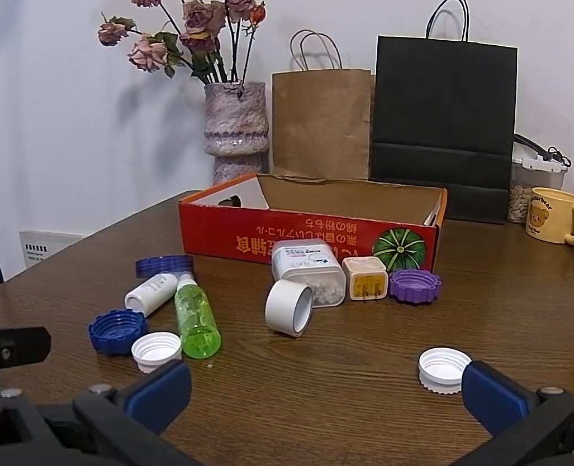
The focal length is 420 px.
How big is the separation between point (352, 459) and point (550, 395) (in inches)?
6.71

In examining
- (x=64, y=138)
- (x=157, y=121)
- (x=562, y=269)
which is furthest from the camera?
(x=64, y=138)

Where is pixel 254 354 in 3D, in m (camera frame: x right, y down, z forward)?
(-0.027, 0.098, 0.327)

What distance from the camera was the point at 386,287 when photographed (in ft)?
1.345

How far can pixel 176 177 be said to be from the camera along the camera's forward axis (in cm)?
99.9

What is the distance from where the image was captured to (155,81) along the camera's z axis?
943 millimetres

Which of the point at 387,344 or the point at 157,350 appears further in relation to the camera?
the point at 387,344

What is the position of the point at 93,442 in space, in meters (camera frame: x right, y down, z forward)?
(-0.043, 0.043, 0.074)

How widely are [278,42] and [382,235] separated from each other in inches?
22.83

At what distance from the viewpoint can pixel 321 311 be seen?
0.394 metres

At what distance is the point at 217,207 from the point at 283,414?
0.303 m

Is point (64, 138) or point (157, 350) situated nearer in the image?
point (157, 350)

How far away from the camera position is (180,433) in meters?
0.240

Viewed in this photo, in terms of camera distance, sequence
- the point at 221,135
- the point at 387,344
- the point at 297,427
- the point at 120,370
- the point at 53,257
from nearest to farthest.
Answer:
the point at 297,427, the point at 120,370, the point at 387,344, the point at 53,257, the point at 221,135

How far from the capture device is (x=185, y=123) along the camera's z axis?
951 mm

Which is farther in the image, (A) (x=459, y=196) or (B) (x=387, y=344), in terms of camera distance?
(A) (x=459, y=196)

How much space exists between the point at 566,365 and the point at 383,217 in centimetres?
41.1

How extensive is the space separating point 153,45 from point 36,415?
76.6cm

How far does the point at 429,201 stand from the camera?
24.57 inches

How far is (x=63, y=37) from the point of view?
38.85 inches

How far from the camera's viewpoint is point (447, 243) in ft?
1.897

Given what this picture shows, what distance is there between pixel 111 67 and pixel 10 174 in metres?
0.591

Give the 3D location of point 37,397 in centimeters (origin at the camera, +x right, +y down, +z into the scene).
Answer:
(-19.9, 12.2, 26.3)
